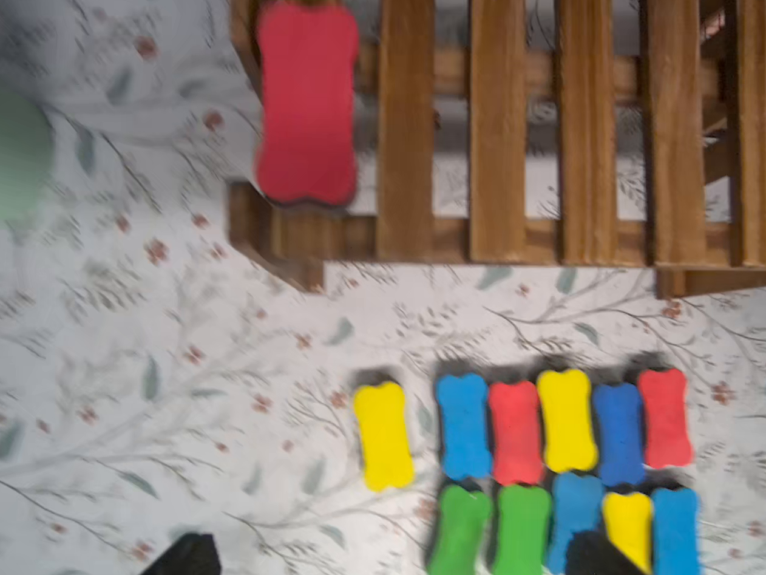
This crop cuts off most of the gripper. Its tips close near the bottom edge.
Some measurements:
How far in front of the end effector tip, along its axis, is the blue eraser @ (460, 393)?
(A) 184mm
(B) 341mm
A

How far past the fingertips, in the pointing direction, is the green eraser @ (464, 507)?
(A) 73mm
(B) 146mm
B

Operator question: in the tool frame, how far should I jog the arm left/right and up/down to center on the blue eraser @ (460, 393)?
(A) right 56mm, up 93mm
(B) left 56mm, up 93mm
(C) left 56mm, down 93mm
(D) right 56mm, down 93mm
D

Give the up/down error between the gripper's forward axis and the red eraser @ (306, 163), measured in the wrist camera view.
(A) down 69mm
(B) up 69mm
B

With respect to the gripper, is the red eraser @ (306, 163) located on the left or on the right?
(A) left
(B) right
A

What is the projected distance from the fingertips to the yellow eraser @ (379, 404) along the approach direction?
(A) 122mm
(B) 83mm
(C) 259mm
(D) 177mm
D

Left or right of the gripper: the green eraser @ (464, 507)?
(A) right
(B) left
A

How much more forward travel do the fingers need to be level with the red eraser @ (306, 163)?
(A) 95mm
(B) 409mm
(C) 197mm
A

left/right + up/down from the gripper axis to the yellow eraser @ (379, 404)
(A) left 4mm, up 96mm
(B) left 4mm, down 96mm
B

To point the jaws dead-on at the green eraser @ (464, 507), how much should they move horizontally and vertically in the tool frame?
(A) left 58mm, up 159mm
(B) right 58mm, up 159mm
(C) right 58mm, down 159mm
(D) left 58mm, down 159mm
C

